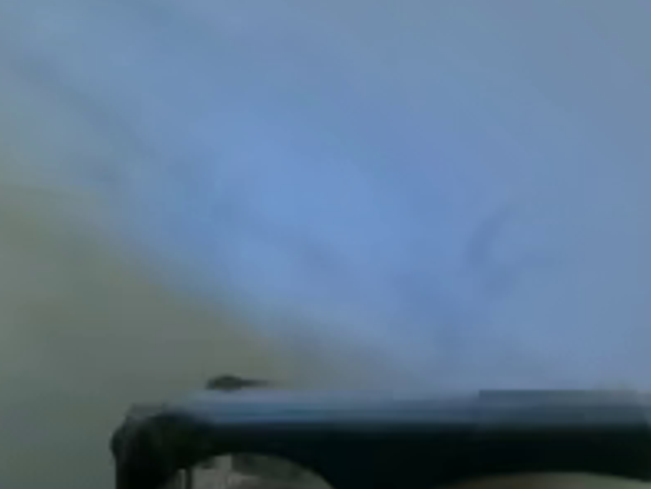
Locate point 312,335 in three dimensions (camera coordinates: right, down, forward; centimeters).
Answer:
(-0.2, 1.9, 21.9)

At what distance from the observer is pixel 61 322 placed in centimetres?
23.0

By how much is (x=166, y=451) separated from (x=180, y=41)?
13.3 cm

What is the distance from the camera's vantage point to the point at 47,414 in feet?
0.80

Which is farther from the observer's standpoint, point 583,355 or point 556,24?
point 583,355

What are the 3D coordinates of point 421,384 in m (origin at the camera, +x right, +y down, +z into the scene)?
(0.020, 0.029, 0.219)

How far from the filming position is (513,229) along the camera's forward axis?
197mm

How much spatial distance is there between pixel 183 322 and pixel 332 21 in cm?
7.1

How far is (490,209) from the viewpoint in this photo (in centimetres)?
19.6

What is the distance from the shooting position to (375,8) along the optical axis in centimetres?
18.3

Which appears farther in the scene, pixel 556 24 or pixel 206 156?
pixel 206 156

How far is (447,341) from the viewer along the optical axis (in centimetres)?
21.3

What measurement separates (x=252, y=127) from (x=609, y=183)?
0.211 ft

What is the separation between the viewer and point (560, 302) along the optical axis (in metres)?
0.20

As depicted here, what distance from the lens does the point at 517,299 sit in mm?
204

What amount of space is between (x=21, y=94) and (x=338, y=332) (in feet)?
0.23

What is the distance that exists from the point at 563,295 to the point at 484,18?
0.181 feet

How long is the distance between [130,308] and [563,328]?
87 mm

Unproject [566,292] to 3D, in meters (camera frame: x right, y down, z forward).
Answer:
(0.046, 0.009, 0.201)

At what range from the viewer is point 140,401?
0.24m
